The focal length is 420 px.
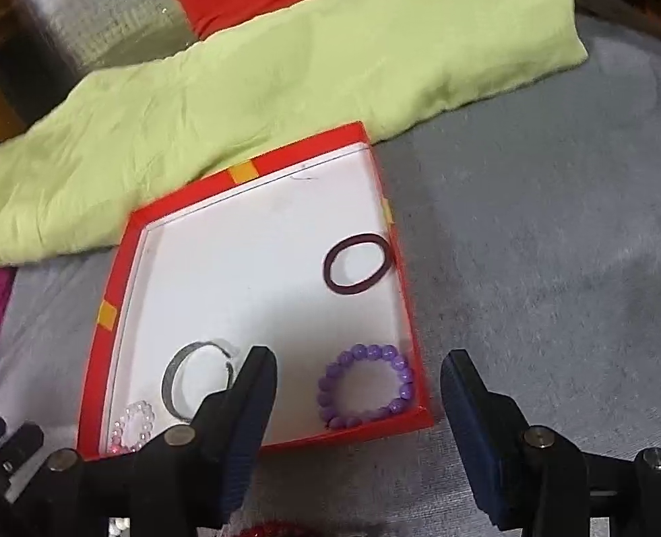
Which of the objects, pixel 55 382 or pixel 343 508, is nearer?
pixel 343 508

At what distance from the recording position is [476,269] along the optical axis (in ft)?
0.852

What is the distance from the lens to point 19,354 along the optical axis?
40.4cm

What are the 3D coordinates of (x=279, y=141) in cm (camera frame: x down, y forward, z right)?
(-12.3, 38.9, -5.0)

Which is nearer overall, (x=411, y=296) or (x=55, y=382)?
(x=411, y=296)

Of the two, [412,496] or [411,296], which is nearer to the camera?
[412,496]

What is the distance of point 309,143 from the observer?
1.223 ft

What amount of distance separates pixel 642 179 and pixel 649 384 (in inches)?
6.52

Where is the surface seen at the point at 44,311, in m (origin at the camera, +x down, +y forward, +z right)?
(0.059, 0.437, -0.366)

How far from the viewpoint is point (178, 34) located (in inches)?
32.35

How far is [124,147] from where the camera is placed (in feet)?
1.300

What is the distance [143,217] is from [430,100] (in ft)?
1.056

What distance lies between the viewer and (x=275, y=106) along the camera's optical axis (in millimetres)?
394

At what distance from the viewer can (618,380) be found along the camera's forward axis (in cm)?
18.0

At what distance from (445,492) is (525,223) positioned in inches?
7.33

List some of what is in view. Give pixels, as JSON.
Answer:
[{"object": "dark hair tie", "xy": [358, 263]}, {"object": "purple bead bracelet", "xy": [367, 385]}]

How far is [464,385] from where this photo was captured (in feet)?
0.318

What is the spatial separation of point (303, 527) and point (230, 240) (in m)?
0.248
